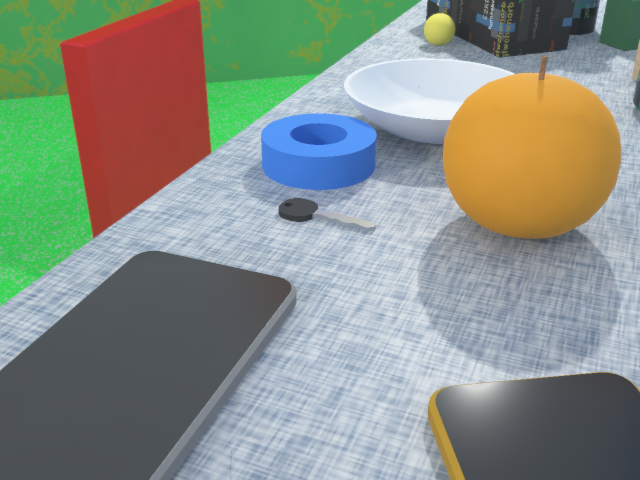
Of the key at pixel column 312, row 211 and the ball at pixel column 439, row 29, the one in front from the camera's view is the key.
Of the surface at column 58, row 105 and the bowl at pixel column 417, row 94, the one in front from the camera's view is the bowl at pixel column 417, row 94.
Of the surface at column 343, row 321 and the surface at column 419, row 44, the one in front from the camera's view is the surface at column 343, row 321.
